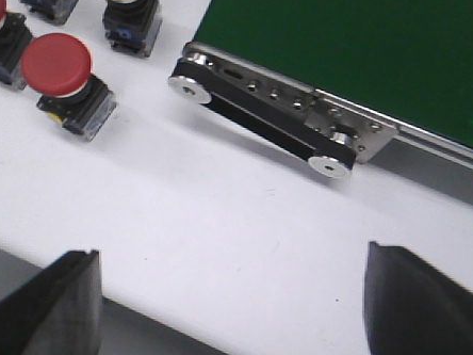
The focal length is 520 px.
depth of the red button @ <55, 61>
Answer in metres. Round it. The camera sees the red button @ <55, 61> at a depth of 0.29 m.
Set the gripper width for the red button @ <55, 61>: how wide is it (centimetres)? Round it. To fit around the red button @ <55, 61>, the fingers should spread 4 cm.
